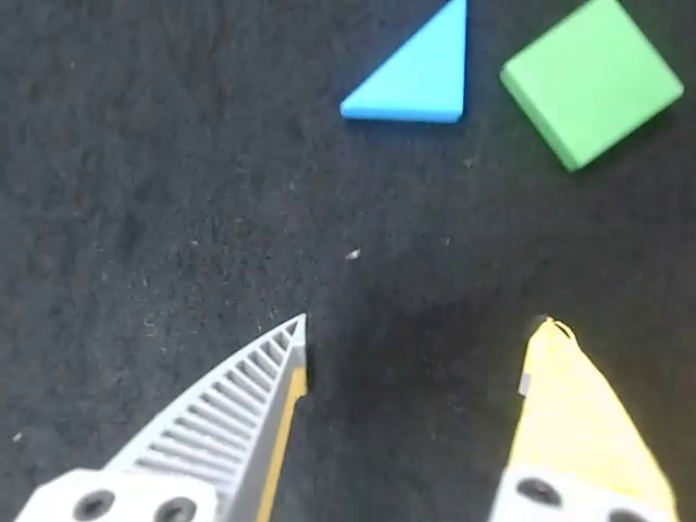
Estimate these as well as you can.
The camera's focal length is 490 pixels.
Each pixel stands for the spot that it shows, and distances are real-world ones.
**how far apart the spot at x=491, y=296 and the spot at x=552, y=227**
1.0in

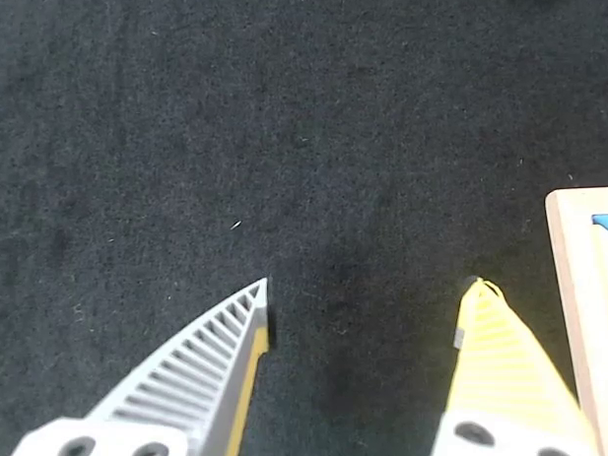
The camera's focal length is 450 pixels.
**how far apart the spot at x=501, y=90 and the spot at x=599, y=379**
4.2in

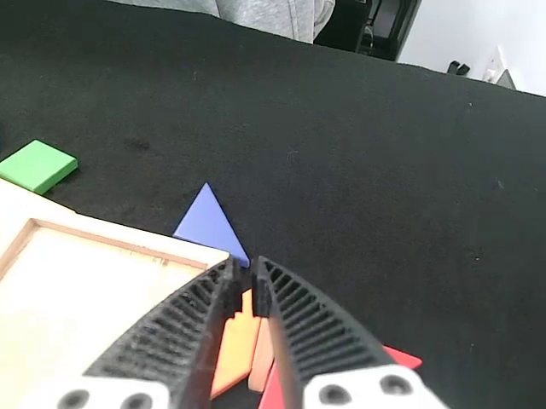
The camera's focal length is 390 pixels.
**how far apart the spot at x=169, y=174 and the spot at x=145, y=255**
2.4in

